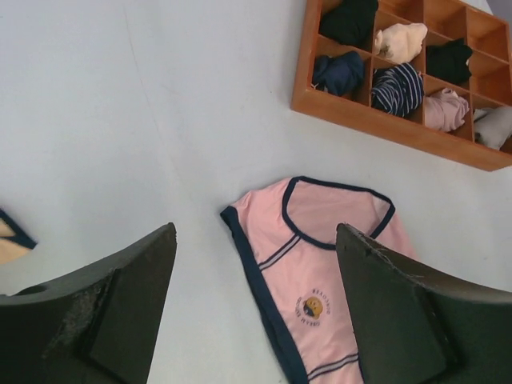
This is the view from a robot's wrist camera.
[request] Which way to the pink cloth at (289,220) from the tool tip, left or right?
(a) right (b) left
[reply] (a) right
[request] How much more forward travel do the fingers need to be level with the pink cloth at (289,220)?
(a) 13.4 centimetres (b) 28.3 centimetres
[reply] (a) 13.4 centimetres
